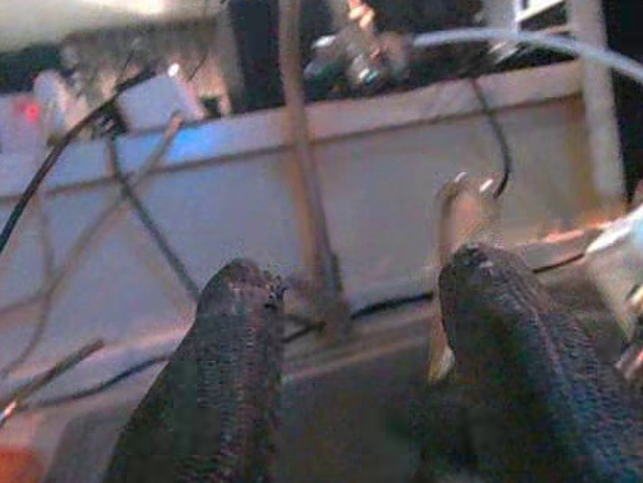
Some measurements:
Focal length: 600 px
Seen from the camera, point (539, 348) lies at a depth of 71 millimetres.
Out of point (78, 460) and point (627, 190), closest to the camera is point (78, 460).
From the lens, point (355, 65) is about 395 millimetres away.
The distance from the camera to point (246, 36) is 666 millimetres.
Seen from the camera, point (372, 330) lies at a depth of 604 millimetres.
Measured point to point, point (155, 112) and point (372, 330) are 297 millimetres apart.
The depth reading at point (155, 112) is 535 millimetres.
